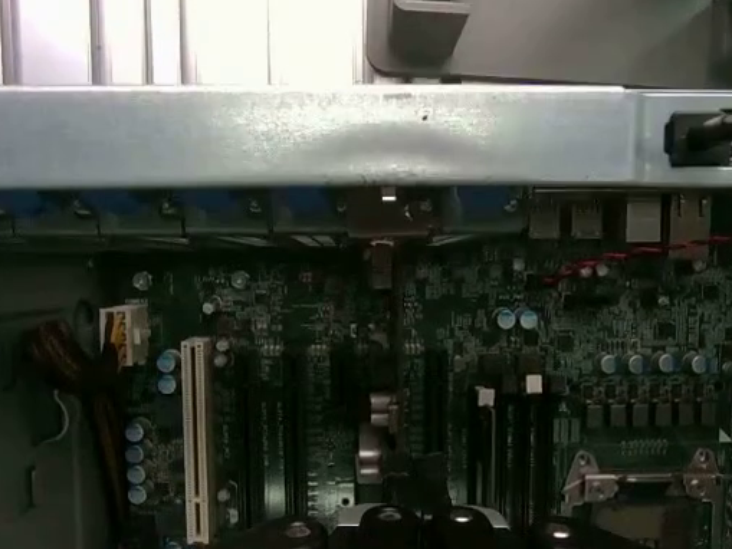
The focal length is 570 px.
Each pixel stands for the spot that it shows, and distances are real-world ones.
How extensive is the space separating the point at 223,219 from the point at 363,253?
115 millimetres

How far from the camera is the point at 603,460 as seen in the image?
247 millimetres

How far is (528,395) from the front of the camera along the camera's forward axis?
0.775 ft

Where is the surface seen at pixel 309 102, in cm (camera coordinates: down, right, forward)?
(-2.8, -0.9, 9.6)

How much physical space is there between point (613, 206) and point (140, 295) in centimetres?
20.1

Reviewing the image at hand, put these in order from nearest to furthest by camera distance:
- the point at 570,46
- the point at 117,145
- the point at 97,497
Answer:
the point at 117,145 → the point at 97,497 → the point at 570,46

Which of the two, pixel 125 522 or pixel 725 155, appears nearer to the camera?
pixel 725 155

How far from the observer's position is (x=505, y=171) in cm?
9.6

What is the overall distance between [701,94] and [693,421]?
0.20 metres

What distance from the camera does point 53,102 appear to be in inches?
3.74

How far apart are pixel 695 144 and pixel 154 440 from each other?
0.23 m

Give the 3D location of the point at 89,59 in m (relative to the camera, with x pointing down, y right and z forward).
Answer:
(-0.095, -0.122, 0.256)

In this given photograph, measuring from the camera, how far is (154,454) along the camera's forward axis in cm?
24.2

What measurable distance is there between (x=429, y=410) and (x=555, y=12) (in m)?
0.19

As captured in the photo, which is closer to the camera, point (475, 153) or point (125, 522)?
point (475, 153)

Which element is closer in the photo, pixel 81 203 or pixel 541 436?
pixel 81 203

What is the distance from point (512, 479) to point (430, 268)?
0.10 meters

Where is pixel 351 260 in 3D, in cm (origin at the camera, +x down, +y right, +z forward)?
(-0.6, -0.6, 24.6)

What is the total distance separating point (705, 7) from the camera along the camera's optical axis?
263mm

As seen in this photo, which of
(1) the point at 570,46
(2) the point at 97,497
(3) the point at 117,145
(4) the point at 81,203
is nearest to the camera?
(3) the point at 117,145

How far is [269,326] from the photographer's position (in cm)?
24.5

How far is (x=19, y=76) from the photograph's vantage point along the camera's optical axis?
10.02 inches

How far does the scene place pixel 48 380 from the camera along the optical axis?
17.9 centimetres
